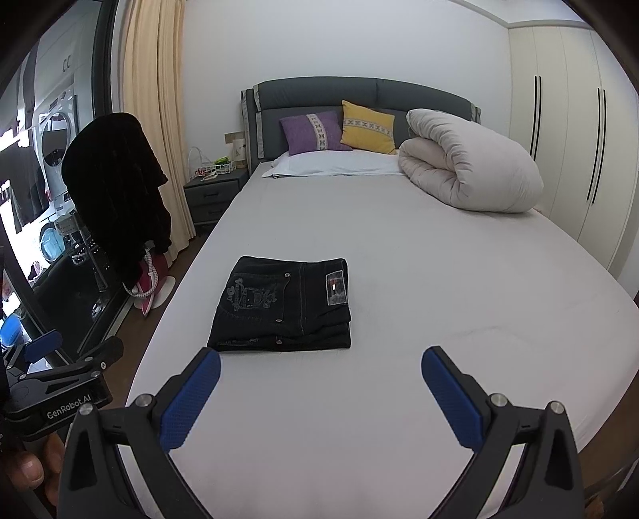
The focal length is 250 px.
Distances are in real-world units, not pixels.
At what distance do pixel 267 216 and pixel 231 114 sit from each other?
155.6 centimetres

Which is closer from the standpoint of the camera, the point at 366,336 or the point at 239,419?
the point at 239,419

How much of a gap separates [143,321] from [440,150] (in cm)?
195.2

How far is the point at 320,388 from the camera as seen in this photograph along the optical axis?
335mm

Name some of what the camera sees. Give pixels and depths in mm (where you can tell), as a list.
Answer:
- white wire basket (213,168)
- nightstand (212,196): 1751 mm
- rolled duvet (467,168): 835 mm

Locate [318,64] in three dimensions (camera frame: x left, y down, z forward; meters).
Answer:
(0.004, -1.770, 1.514)

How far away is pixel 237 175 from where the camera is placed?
5.778 ft

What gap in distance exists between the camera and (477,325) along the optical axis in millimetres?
418

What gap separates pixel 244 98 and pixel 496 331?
7.249 ft

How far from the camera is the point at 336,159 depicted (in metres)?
1.480

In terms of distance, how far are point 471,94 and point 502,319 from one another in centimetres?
247.0

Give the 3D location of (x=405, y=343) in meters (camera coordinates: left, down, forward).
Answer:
(-0.148, 0.117, 0.400)

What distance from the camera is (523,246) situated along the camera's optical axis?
0.702 m

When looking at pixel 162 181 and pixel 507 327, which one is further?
pixel 162 181

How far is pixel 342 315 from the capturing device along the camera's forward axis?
42.2cm

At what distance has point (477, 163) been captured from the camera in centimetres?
81.7

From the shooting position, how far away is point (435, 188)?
1.052 m

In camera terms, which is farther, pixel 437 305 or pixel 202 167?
pixel 202 167
